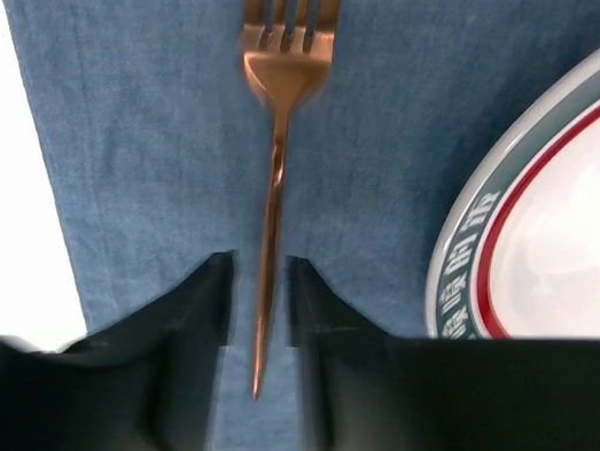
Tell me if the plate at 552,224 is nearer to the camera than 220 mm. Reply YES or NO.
YES
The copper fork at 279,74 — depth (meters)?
about 0.134 m
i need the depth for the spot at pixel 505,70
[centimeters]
about 13.6 cm
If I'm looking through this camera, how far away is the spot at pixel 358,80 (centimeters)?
about 13.7 cm
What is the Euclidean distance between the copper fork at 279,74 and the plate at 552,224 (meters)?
about 0.111 m
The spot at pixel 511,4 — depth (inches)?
about 4.9 in
